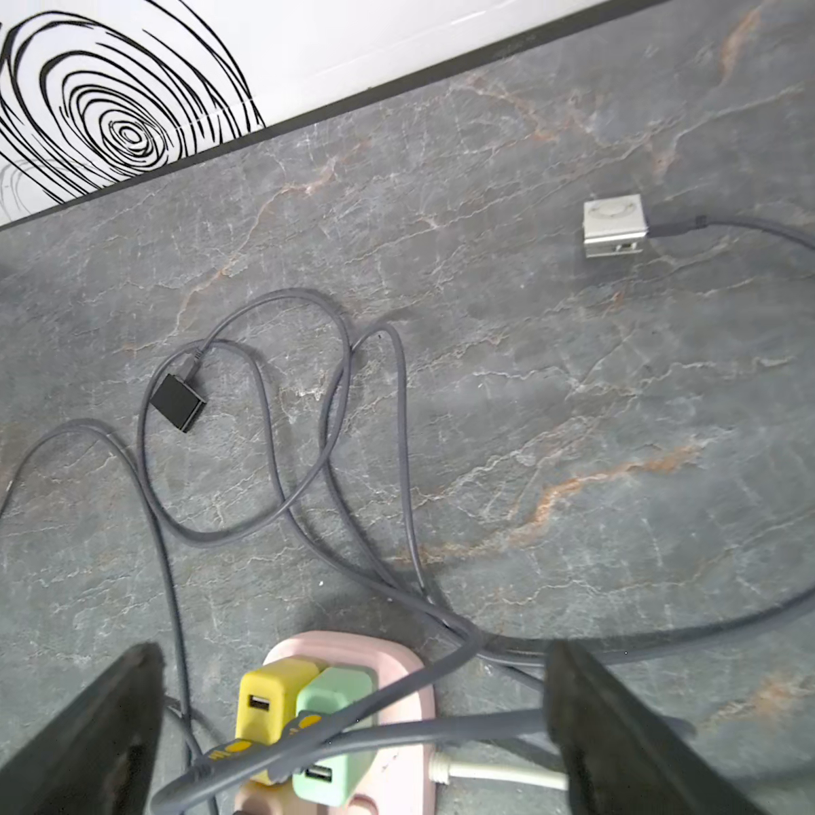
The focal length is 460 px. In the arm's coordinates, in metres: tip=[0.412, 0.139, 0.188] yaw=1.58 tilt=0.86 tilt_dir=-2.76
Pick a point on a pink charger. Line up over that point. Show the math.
Pink charger: pixel (407, 782)
Spot straight below the gripper: (482, 607)
Offset right in the image ≈ -0.038 m
Offset up in the image ≈ -0.074 m
Image right, in the arm's axes = (cos(yaw), sin(yaw)) = (cos(1.58), sin(1.58)) = (-0.009, 1.000)
Image up, in the arm's axes = (-sin(yaw), cos(yaw)) = (-1.000, -0.009)
Move = offset right * image right + offset up * image up = -0.038 * (-0.009, 1.000) + (-0.074) * (-1.000, -0.009) = (0.074, -0.037) m
New position = tip + move = (0.412, 0.139) + (0.074, -0.037) = (0.486, 0.102) m
Length of the move = sqrt(0.074^2 + (-0.037)^2) = 0.083 m
Lined up before the move (within 0.02 m)? 0.083 >= 0.02, so no
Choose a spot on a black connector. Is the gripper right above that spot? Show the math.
Black connector: pixel (176, 400)
Spot straight below the gripper: (482, 607)
Offset right in the image ≈ -0.225 m
Offset up in the image ≈ 0.135 m
Image right, in the arm's axes = (cos(yaw), sin(yaw)) = (cos(1.58), sin(1.58)) = (-0.009, 1.000)
Image up, in the arm's axes = (-sin(yaw), cos(yaw)) = (-1.000, -0.009)
Move = offset right * image right + offset up * image up = -0.225 * (-0.009, 1.000) + 0.135 * (-1.000, -0.009) = (-0.133, -0.226) m
New position = tip + move = (0.412, 0.139) + (-0.133, -0.226) = (0.279, -0.087) m
Length of the move = sqrt((-0.133)^2 + (-0.226)^2) = 0.262 m
Lined up (within 0.02 m)? 0.262 >= 0.02, so no
